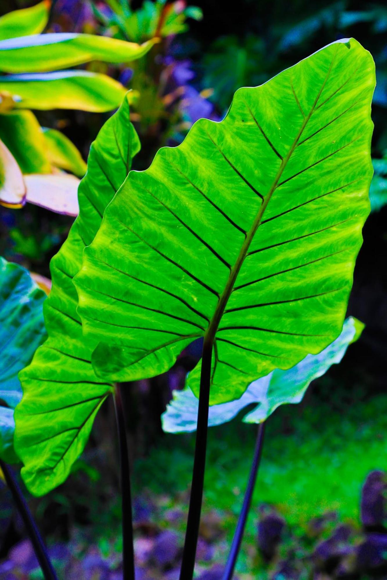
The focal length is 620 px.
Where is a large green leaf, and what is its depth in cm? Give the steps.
Location: (64, 345)
Opposite edges: (38, 493), (125, 98)
Span in the image = √((125 - 38)² + (493 - 98)²) = 404 px
True span ≈ 55.5 cm
Distance from the camera = focal length × true span / span in the image = 620 × 55.5 / 404 = 85.2 cm
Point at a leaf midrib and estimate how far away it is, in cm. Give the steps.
Location: (255, 225)
Opposite edges: (206, 343), (336, 48)
Span in the image = √((336 - 206)² + (343 - 48)²) = 322 px
True span ≈ 37.0 cm
Distance from the camera = focal length × true span / span in the image = 620 × 37.0 / 322 = 71.2 cm
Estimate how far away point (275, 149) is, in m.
0.642
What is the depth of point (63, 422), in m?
0.880
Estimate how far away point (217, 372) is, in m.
0.820
